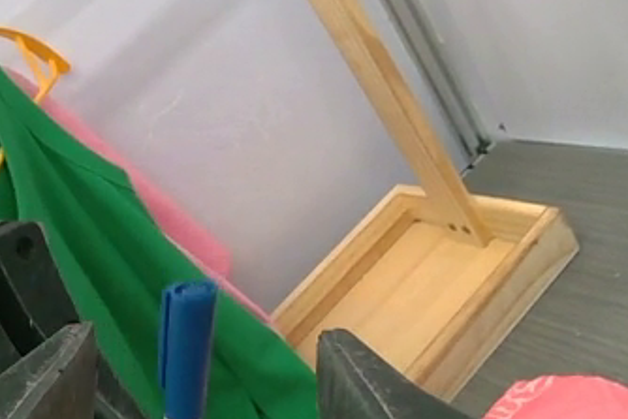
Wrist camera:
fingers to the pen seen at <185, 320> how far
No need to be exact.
roughly 31 mm
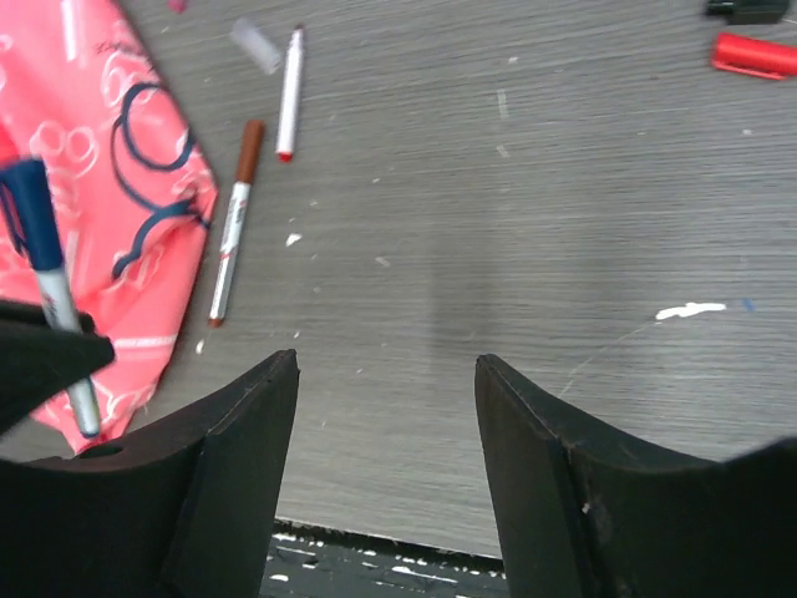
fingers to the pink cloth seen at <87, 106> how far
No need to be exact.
roughly 322 mm
